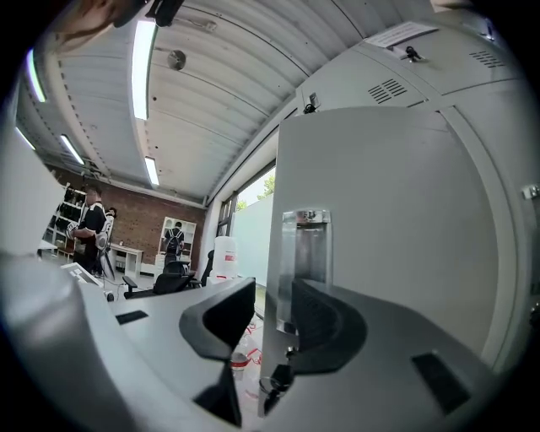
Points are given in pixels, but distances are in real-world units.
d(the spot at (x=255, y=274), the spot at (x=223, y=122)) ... 7 feet
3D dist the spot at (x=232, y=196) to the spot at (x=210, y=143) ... 5 feet
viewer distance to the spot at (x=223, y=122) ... 5 feet
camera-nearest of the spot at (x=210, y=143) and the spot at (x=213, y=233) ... The spot at (x=210, y=143)
